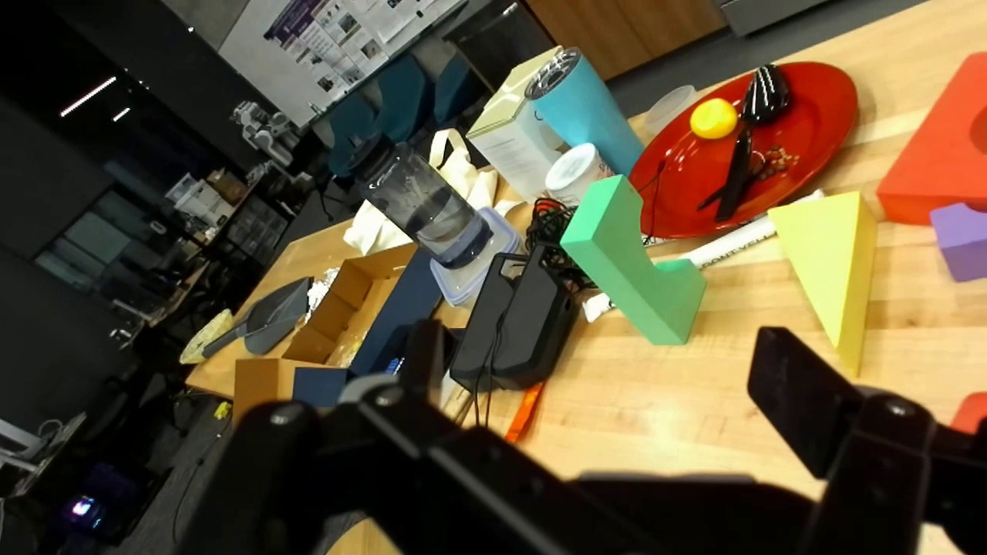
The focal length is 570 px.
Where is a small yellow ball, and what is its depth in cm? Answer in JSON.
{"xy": [714, 118], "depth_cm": 66.4}
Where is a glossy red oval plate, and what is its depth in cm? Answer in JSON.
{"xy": [826, 116], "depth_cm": 56.4}
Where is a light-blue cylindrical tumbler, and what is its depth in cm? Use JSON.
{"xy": [589, 112], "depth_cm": 71.7}
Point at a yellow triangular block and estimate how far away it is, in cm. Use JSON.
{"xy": [833, 261], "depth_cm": 42.5}
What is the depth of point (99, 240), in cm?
544.5
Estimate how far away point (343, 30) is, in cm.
571.2
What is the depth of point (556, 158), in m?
0.821
